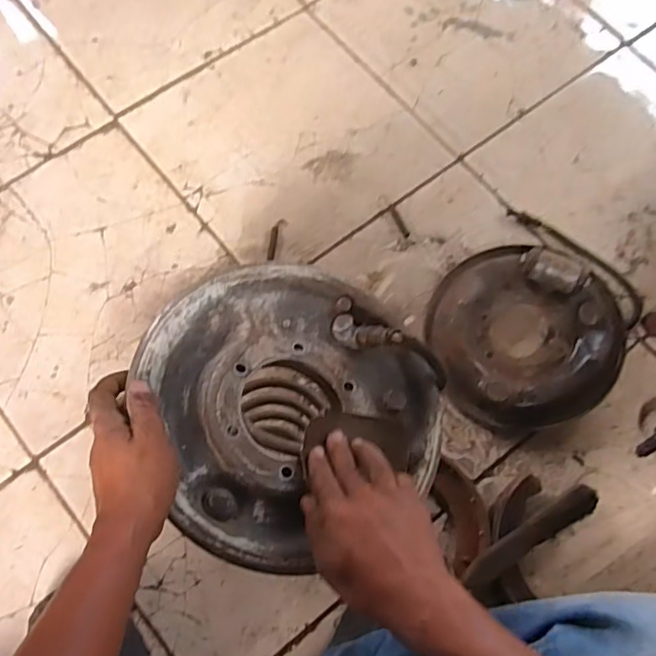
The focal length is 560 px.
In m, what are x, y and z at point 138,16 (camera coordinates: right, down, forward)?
(-0.338, -0.539, 1.066)

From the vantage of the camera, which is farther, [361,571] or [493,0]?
[493,0]

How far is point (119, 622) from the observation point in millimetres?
340

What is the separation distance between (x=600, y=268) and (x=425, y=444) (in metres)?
0.581

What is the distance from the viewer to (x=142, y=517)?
37.5cm

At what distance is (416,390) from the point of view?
1.719 feet

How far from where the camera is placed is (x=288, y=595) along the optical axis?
2.268 feet

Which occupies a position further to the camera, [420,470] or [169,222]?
[169,222]

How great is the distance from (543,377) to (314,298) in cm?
43.0

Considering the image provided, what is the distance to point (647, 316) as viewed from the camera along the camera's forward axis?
90.2 cm

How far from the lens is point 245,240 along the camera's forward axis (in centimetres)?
90.1

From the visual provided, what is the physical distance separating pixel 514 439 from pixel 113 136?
795 mm

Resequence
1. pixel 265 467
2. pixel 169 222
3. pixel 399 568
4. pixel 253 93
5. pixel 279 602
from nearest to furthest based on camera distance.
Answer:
pixel 399 568, pixel 265 467, pixel 279 602, pixel 169 222, pixel 253 93

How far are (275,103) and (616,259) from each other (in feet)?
1.998

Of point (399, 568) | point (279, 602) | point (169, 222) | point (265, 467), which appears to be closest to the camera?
point (399, 568)

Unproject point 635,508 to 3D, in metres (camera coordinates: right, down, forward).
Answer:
(0.428, 0.255, 0.789)

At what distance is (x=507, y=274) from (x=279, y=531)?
582 mm

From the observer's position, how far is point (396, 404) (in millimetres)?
509

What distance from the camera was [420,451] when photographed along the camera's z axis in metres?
0.502

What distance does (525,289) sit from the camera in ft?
2.848

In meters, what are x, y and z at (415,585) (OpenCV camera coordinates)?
(0.059, 0.172, 0.360)

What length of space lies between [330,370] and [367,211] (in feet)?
1.591

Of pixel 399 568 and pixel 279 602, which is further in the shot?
pixel 279 602
